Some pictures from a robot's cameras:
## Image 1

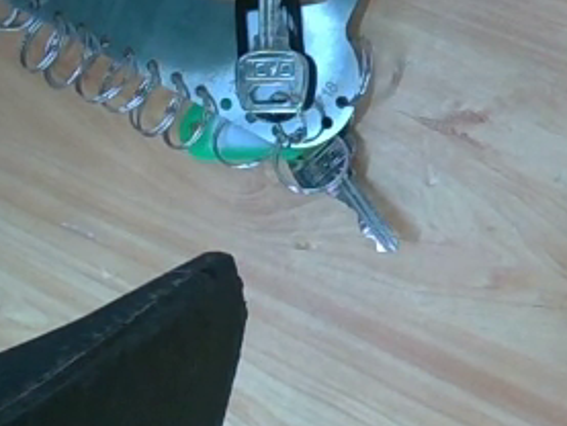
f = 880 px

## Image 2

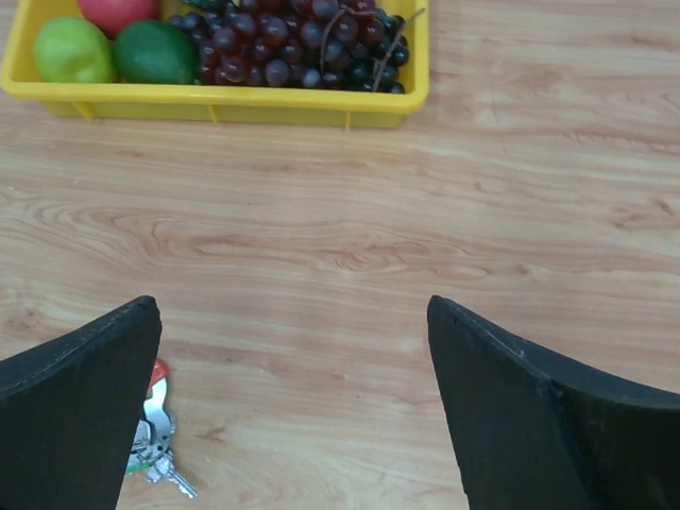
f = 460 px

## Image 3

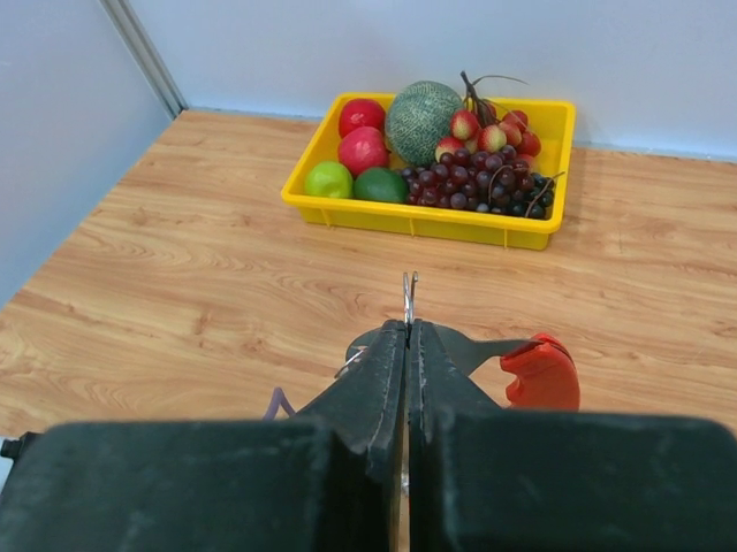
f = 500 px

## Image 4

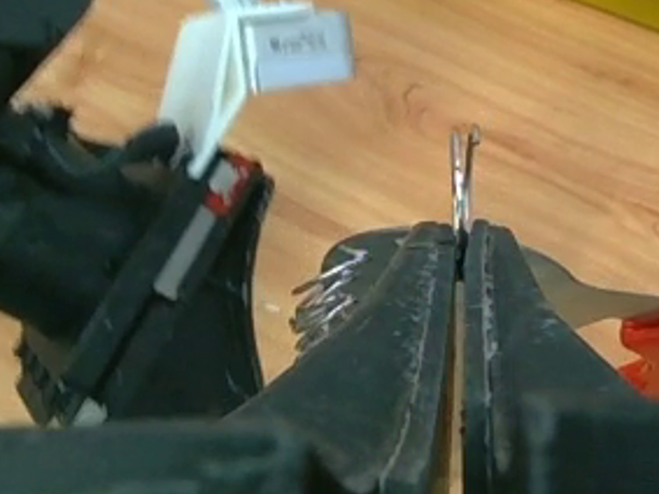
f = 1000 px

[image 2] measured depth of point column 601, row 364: 0.39 m
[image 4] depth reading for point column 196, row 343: 0.33 m
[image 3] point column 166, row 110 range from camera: 1.01 m
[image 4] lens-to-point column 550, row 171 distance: 0.57 m
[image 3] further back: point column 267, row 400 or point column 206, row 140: point column 206, row 140
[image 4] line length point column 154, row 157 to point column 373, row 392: 0.26 m
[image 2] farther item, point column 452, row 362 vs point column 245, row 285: point column 245, row 285
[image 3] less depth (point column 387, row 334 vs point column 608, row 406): point column 387, row 334
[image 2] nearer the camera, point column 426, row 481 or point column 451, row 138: point column 426, row 481
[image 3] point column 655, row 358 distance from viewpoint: 0.50 m
